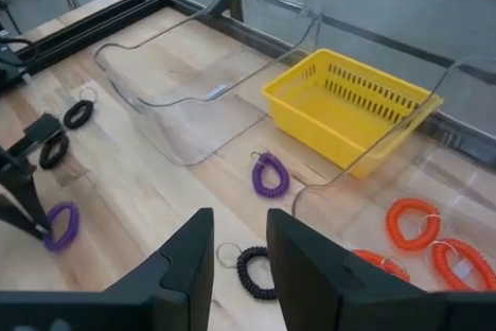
Seen from the camera, the offset of the orange spring keychain at (408, 203) from the purple spring keychain at (268, 159) is 12.3 cm right, 4.2 cm down and 6.7 cm back.
the on-screen vertical direction for getting the orange-red spring keychain at (443, 245) to the purple spring keychain at (268, 159) is up
Left/right direction to push the purple spring keychain at (268, 159) to the orange-red spring keychain at (443, 245): right.
